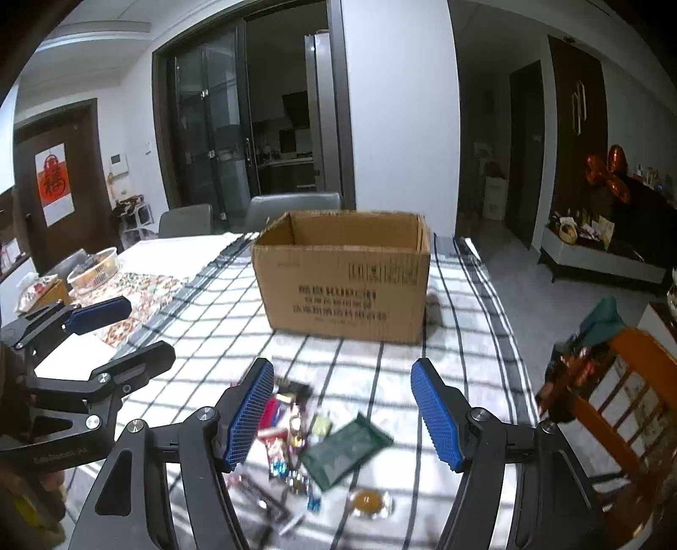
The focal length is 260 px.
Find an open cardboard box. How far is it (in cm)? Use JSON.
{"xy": [345, 279], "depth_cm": 31.9}
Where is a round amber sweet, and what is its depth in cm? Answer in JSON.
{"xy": [370, 501], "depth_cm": 17.9}
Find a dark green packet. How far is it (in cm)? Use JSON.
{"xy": [345, 450], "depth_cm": 23.0}
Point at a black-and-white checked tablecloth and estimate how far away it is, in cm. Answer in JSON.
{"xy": [461, 338], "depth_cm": 36.2}
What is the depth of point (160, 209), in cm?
176.8
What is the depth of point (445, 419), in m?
0.07
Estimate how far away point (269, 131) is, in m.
3.33
